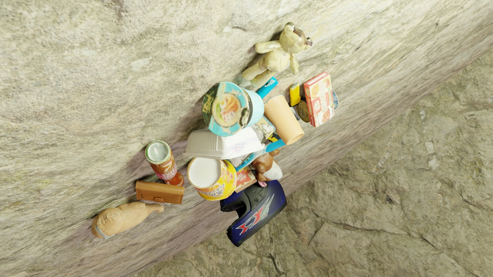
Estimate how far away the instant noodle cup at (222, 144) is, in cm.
84.0
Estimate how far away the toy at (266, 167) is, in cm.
132.3
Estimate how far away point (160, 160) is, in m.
0.819
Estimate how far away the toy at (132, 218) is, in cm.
106.6
